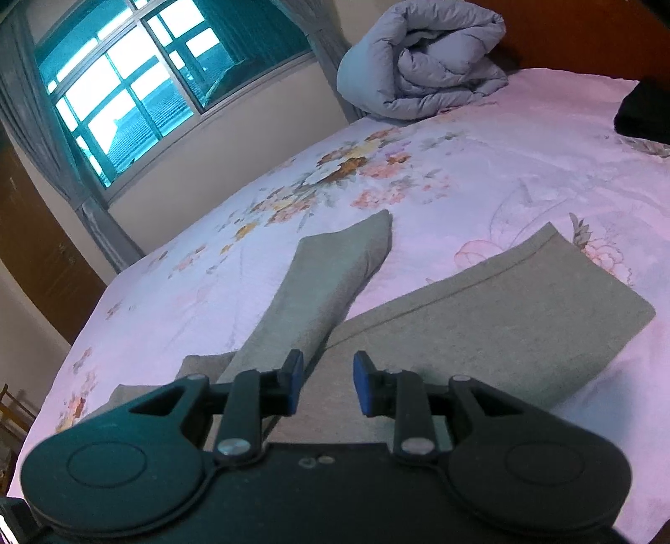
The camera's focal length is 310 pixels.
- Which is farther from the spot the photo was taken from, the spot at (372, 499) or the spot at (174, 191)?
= spot at (174, 191)
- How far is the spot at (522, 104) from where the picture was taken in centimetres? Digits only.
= 51
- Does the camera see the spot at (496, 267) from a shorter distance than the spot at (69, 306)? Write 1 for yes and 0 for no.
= 1
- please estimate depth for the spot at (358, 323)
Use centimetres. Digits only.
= 27
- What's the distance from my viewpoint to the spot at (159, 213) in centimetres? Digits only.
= 160
